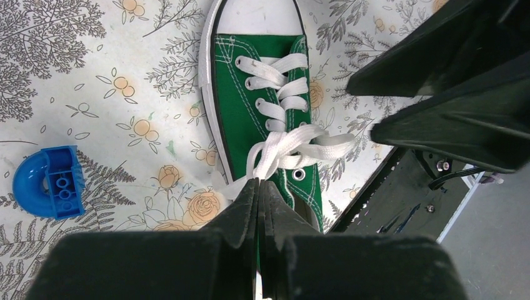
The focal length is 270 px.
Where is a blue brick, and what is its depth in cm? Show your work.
Position in the image: (53, 187)
Edges: (43, 149), (52, 217)
Size in pixels = √((52 - 43)² + (217 - 149)²) = 69 px
Physical size ≈ 4.6 cm
Distance from the camera = focal length × physical size / size in pixels = 270 × 4.6 / 69 = 18.0 cm
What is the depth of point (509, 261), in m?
0.399
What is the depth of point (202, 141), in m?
0.229
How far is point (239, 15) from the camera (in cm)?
19.8
